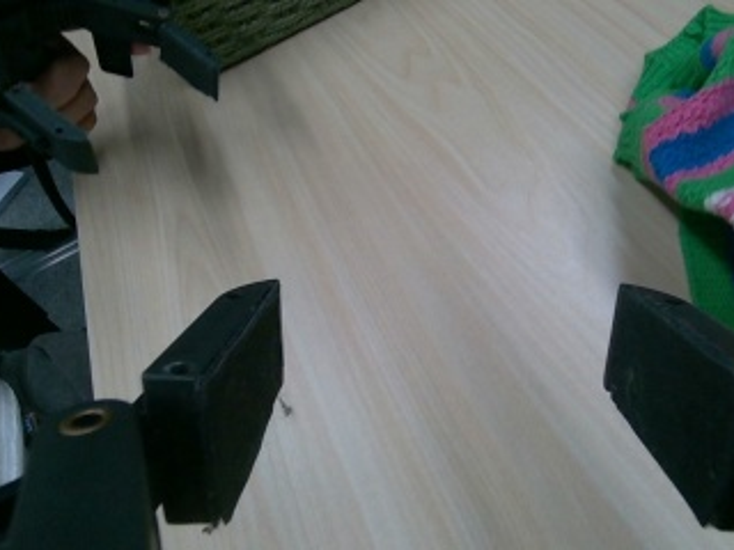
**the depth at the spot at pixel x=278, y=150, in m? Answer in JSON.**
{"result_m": 0.319}

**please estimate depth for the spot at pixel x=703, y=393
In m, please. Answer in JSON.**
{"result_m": 0.070}

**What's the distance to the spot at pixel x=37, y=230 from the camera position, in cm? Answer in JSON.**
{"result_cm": 132.1}

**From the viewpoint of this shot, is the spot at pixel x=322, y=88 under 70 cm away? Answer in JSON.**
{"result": true}

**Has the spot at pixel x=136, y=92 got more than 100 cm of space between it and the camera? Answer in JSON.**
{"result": false}

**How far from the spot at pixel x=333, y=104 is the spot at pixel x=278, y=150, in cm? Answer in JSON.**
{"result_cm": 4.7}

